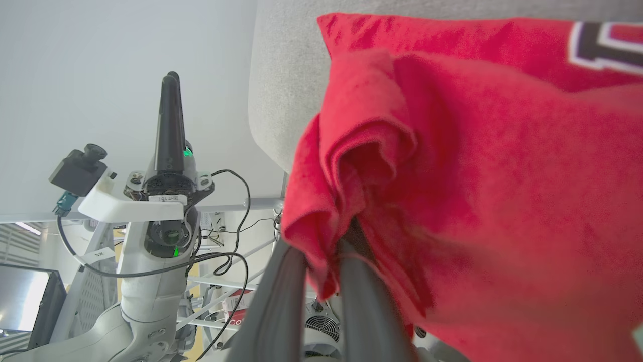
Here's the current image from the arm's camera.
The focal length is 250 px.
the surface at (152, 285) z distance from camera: 0.288m
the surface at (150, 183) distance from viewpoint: 0.220m
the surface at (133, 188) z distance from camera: 0.233m
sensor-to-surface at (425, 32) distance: 0.137m
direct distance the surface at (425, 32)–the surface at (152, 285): 0.368m
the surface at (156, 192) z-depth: 0.224m
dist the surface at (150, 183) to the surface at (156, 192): 0.010m
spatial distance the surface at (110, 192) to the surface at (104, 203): 0.015m
